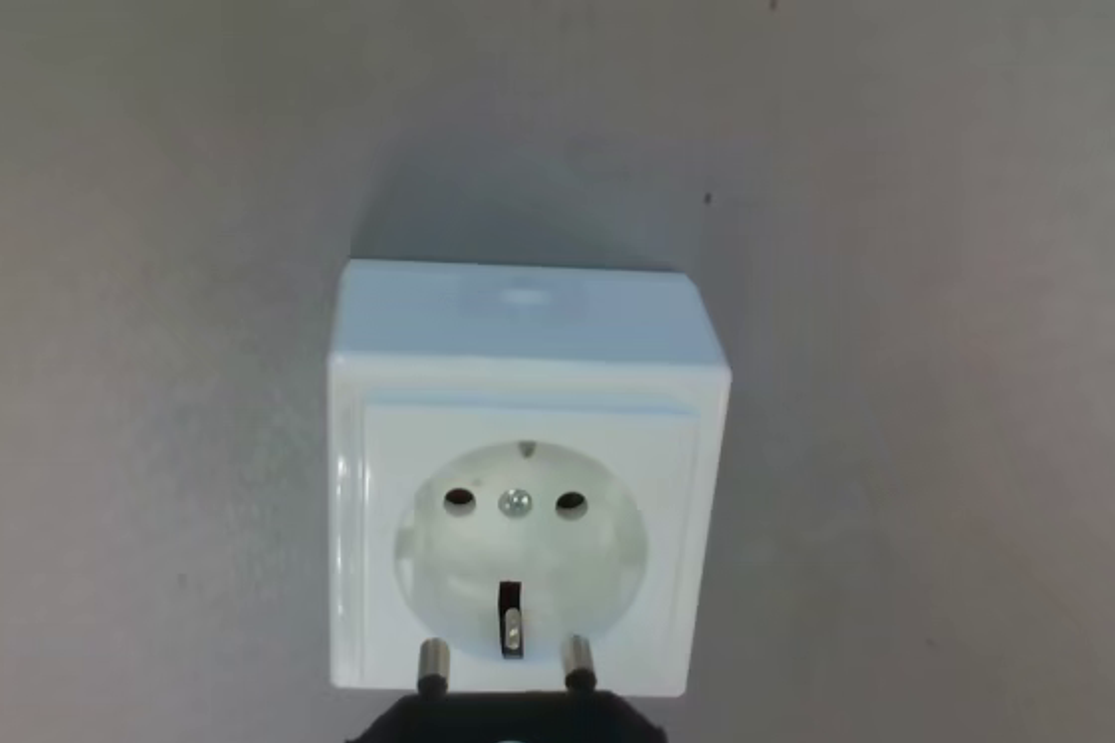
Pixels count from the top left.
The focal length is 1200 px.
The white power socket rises 1.9 inches from the table.
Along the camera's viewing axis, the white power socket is 7.8 inches out.
